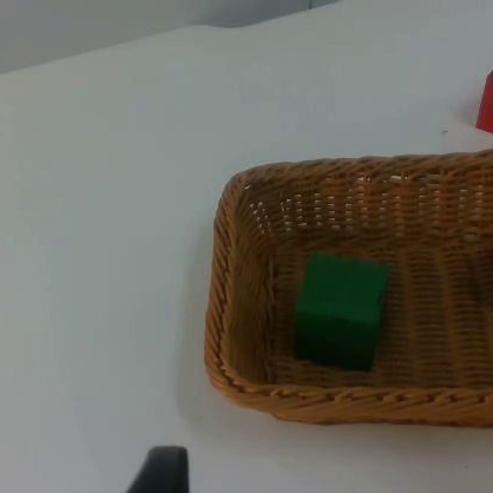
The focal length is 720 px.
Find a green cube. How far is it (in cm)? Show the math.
Pixel: (341, 308)
Edge pixels: (330, 365), (348, 257)
Size in pixels = sqrt((348 - 330)^2 + (365 - 257)^2) = 109 px
Real size: about 6.8 cm
Distance = focal length * real size / size in pixels = 720 * 6.8 / 109 = 44.9 cm
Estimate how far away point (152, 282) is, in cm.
52.9
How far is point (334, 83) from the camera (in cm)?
66.0
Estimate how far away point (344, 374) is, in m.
0.450
